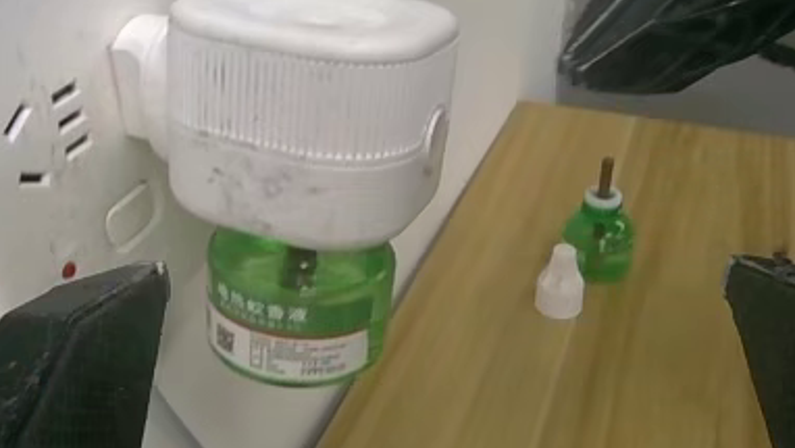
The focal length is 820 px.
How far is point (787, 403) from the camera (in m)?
0.09
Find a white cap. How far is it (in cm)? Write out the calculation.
Position in the image: (560, 286)
Edges: (559, 244), (559, 317)
Span in the image = 317 - 244 = 73 px
Actual span ~ 4.1 cm
Depth = focal length * actual span / span in the image = 820 * 4.1 / 73 = 46.1 cm
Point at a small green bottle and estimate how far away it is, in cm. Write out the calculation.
Position in the image: (598, 228)
Edges: (565, 234), (627, 215)
Span in the image = sqrt((627 - 565)**2 + (234 - 215)**2) = 65 px
Actual span ~ 3.7 cm
Depth = focal length * actual span / span in the image = 820 * 3.7 / 65 = 46.7 cm
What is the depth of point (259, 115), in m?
0.17
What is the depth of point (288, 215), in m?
0.17
